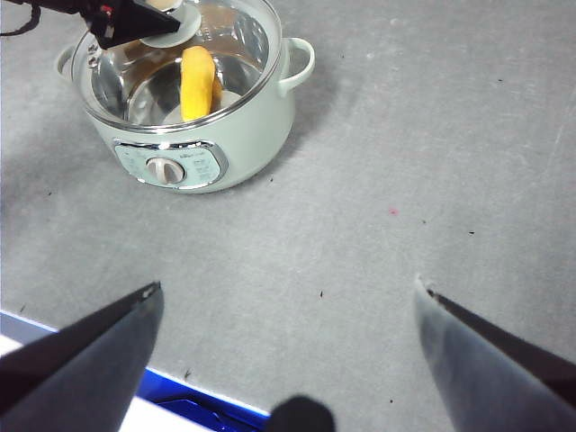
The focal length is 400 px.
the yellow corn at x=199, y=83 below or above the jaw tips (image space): Above.
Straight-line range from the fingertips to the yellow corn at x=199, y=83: 43 centimetres.
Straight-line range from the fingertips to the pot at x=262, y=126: 34 centimetres.
